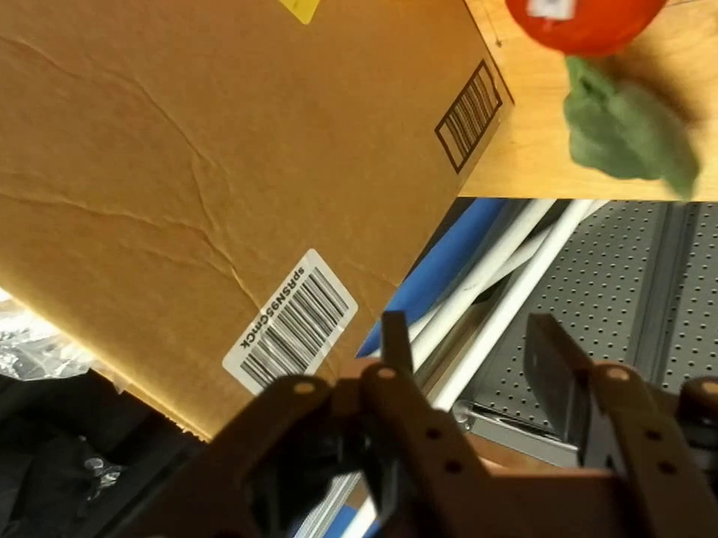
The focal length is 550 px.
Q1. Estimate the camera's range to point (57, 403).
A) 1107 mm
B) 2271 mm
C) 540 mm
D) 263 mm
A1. C)

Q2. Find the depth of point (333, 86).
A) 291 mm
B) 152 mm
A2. A)

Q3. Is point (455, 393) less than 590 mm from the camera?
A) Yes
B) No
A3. B)

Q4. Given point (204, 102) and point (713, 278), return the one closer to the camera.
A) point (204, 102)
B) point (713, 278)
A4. A)

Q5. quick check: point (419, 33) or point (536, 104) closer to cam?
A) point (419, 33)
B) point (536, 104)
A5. A)

